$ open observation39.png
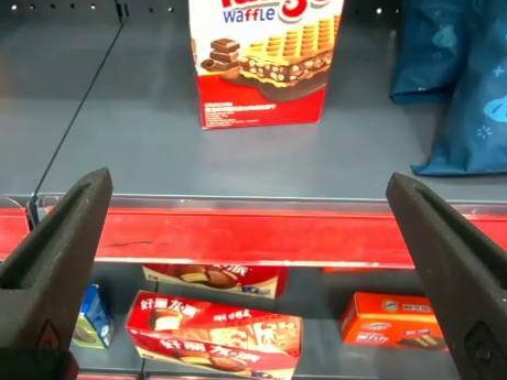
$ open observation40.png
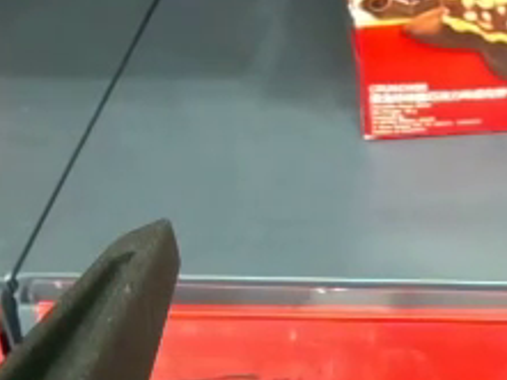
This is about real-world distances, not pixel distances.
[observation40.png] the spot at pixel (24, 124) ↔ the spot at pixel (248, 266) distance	134 millimeters
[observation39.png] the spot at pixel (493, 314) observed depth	77 millimeters
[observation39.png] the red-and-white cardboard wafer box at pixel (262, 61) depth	260 millimeters
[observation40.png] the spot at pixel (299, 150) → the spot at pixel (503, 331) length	114 millimeters
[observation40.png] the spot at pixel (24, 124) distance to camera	340 millimeters
